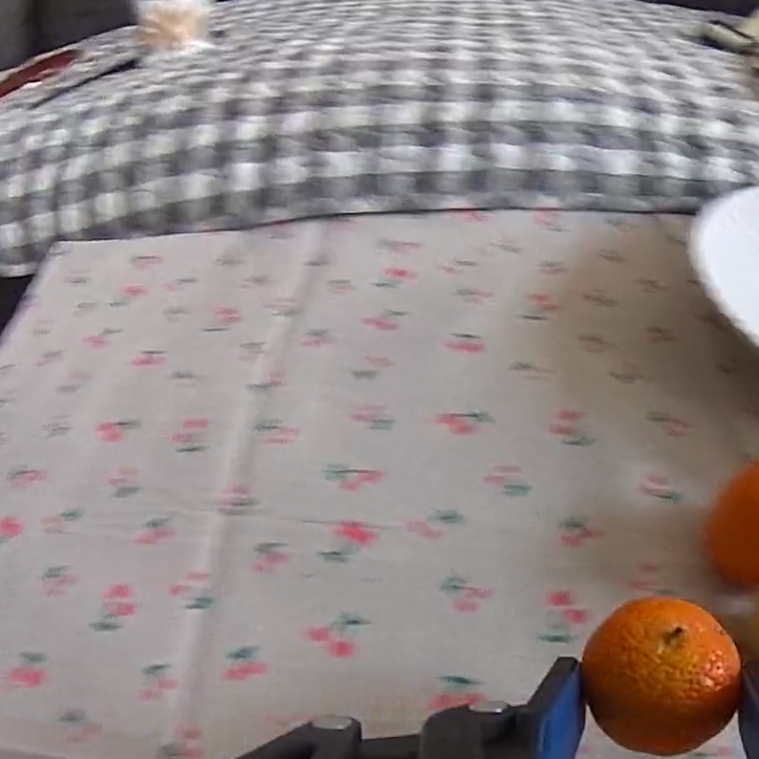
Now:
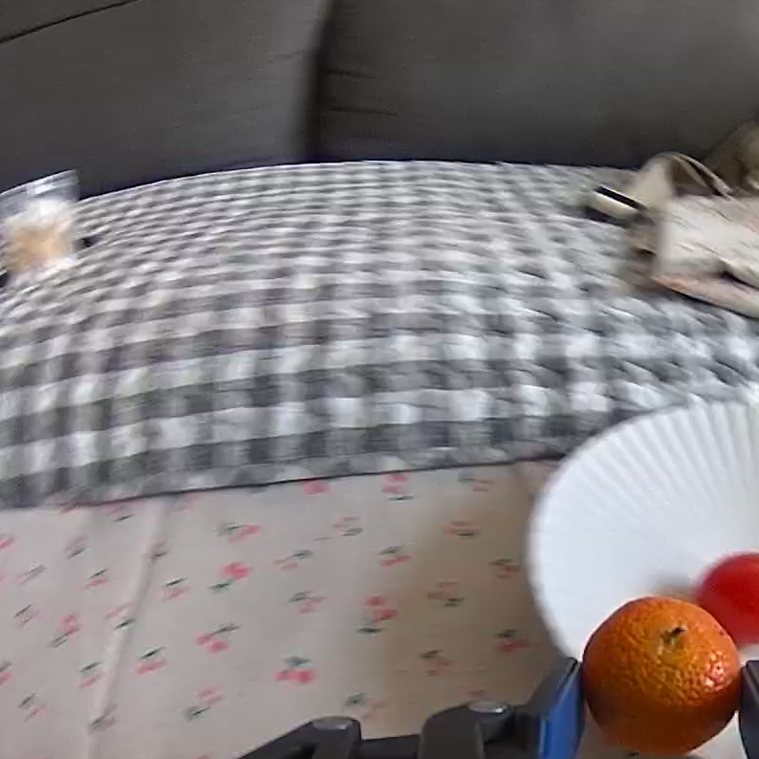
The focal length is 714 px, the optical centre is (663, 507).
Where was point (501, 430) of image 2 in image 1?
[646, 185]
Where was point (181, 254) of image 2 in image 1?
[328, 35]
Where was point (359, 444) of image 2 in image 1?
[519, 183]
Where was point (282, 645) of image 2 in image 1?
[452, 325]
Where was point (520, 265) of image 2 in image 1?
[655, 65]
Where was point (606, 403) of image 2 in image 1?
[737, 176]
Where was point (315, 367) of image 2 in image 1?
[480, 119]
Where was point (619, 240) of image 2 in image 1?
[739, 61]
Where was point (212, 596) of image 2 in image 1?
[379, 290]
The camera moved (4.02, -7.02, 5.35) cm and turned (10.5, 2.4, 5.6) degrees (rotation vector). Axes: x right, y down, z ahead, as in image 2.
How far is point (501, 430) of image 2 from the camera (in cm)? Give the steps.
In image 1: (646, 185)
Lens distortion: too large to triangulate
Estimated depth ≈ 35.1 cm
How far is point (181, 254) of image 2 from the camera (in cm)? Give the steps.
In image 1: (328, 35)
Lens distortion: too large to triangulate
Estimated depth ≈ 39.4 cm
